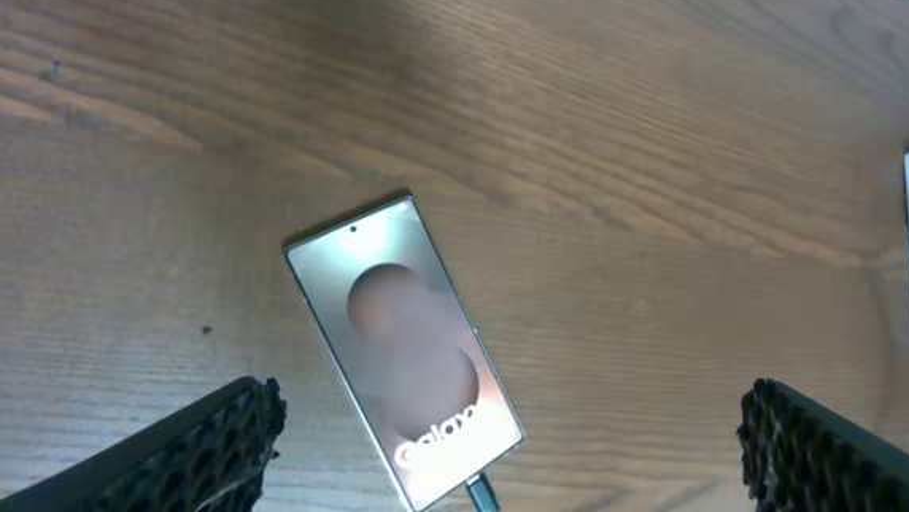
If the hand keeps moving straight where it points, how far until the fingertips are level with the phone located at [509, 407]? Use mm. Tell me briefly.

163 mm from the fingertips.

